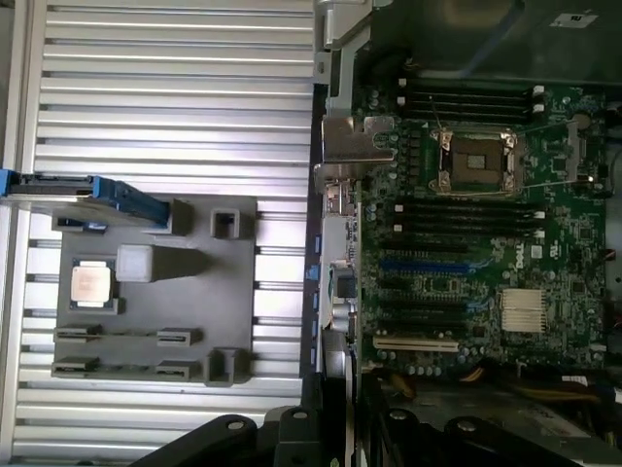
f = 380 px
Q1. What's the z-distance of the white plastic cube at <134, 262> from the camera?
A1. About 28.8 cm.

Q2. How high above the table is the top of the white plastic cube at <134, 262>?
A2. About 14.7 cm.

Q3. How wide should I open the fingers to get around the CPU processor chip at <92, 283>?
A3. About 4.7 cm.

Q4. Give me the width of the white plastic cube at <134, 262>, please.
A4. About 2.8 cm.

